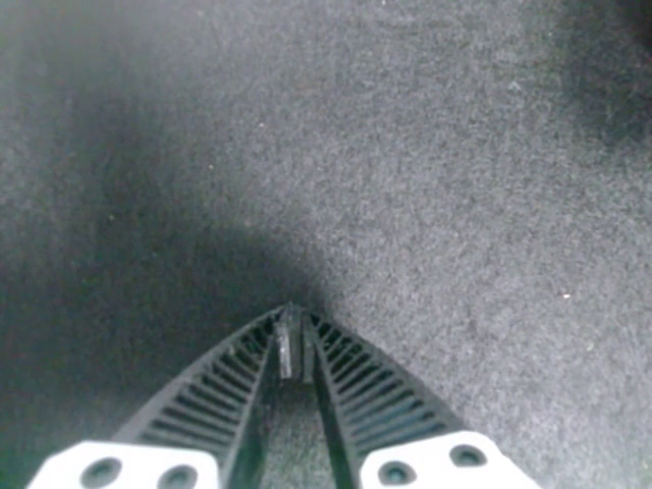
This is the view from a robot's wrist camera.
Give me the depth of the spot at (x=457, y=443). A rough figure will do. Reply in plain English.
Around 8 centimetres.

Camera-to-spot at (x=509, y=54) range? A rough figure will do. Reply in plain English.
13 centimetres or so.

What is the depth value of the spot at (x=577, y=399)? A rough figure will do. Reply in plain English.
Maybe 13 centimetres.

